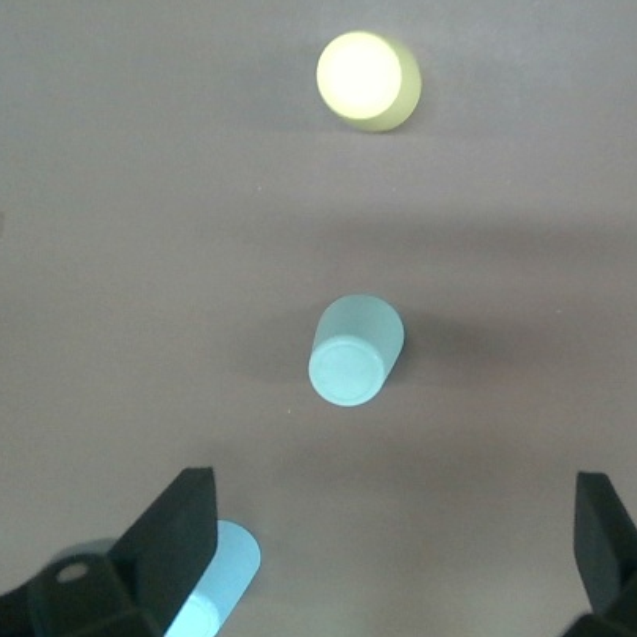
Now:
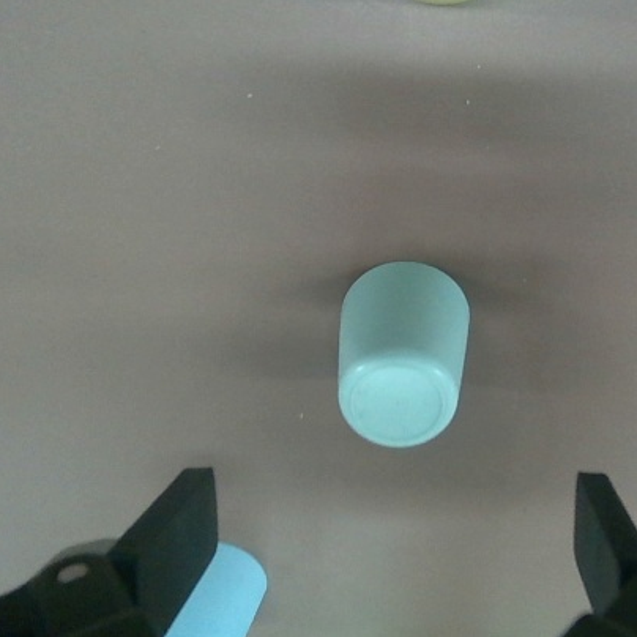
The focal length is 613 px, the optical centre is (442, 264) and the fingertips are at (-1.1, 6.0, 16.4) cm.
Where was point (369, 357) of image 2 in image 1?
[326, 342]
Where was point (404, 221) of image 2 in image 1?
[357, 267]
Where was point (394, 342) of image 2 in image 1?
[343, 334]
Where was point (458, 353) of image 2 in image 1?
[393, 345]
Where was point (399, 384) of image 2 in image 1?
[345, 358]
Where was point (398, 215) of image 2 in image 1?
[352, 263]
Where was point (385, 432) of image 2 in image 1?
[338, 394]
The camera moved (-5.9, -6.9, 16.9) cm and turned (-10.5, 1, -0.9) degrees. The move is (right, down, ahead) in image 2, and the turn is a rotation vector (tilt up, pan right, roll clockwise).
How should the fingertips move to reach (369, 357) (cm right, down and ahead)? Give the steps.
Same point in image 1: (326, 342)
Lens distortion: small
Corrected for the turn = (326, 342) rotated by (10.5, -1, 0.9) degrees = (315, 227)
Parallax in y = 227 - 357 = -130 px
Pixels from centre = 227 - 264 = -37 px
Depth = (focal length * move down - pixels from centre * move ahead) / parallax = (613 * (-6.9) - (-37) * 16.9) / (-130) = (-4229.7 - (-625.3)) / (-130) = -3604.4 / (-130) = 27.7 cm
Right of the camera = (x - centre x) * depth / focal length = (369 - 442) * 27.7 / 613 = -3.3 cm
Down from the camera = (y - centre y) * depth / focal length = (357 - 264) * 27.7 / 613 = 4.2 cm
Offset = (right, down, depth) - fingertips = (-3.3, 4.2, 27.7) - (-1.1, 6.0, 16.4) = (-2.2, -1.8, 11.3) cm
If I closed now, would that point be between the fingertips? no
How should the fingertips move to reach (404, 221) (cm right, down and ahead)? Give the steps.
Same point in image 1: (357, 267)
Lens distortion: small
Corrected for the turn = (357, 267) rotated by (10.5, -1, 0.9) degrees = (345, 152)
Parallax in y = 152 - 221 = -69 px
Pixels from centre = 152 - 264 = -112 px
Depth = (focal length * move down - pixels from centre * move ahead) / parallax = (613 * (-6.9) - (-112) * 16.9) / (-69) = (-4229.7 - (-1892.8)) / (-69) = -2336.9 / (-69) = 33.9 cm
Right of the camera = (x - centre x) * depth / focal length = (404 - 442) * 33.9 / 613 = -2.1 cm
Down from the camera = (y - centre y) * depth / focal length = (221 - 264) * 33.9 / 613 = -2.4 cm
Offset = (right, down, depth) - fingertips = (-2.1, -2.4, 33.9) - (-1.1, 6.0, 16.4) = (-1.0, -8.4, 17.5) cm
If I closed now, would that point be between the fingertips? no
